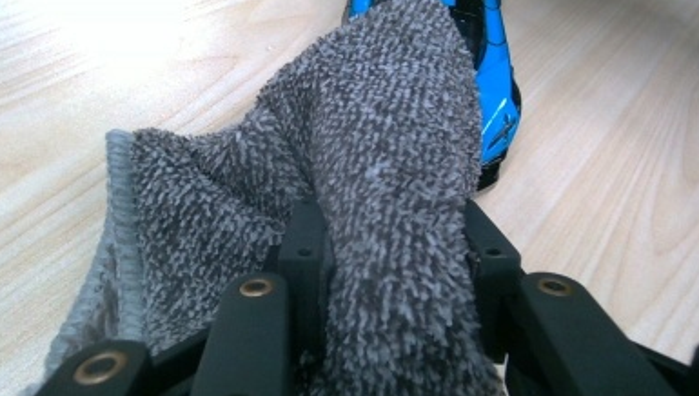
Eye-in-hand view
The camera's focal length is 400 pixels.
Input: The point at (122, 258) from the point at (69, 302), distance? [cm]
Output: My estimate is 2.3 cm.
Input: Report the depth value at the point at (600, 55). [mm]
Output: The camera is 198 mm from the point at (600, 55).
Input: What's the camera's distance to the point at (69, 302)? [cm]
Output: Its depth is about 10.0 cm.
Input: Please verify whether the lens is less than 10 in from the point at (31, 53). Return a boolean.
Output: True
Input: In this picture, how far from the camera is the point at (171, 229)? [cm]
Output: Close to 9.5 cm.
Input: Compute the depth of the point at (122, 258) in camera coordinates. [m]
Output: 0.093 m from the camera.
